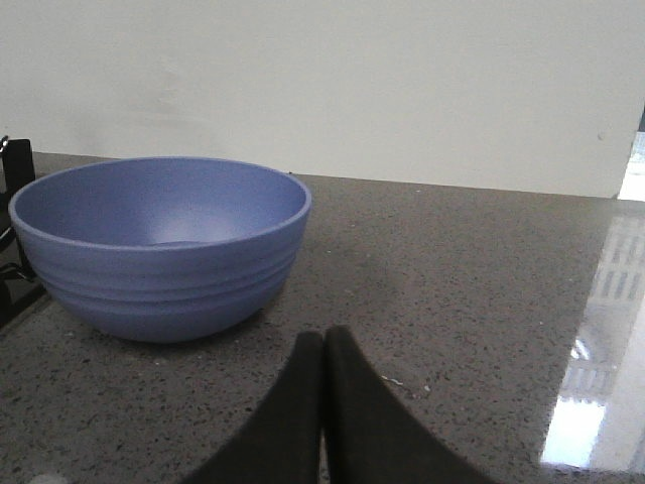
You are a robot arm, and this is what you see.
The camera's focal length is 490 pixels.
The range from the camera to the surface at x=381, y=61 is 53.7 centimetres.
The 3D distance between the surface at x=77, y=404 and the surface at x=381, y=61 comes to 44.5 centimetres.
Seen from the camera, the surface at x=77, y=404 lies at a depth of 21.8 centimetres.
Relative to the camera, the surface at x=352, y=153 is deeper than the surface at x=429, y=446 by 51.0 centimetres.
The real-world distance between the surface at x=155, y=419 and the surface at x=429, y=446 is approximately 17.6 centimetres.
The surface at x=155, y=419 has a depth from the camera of 21.2 centimetres.
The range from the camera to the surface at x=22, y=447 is 19.5 centimetres.
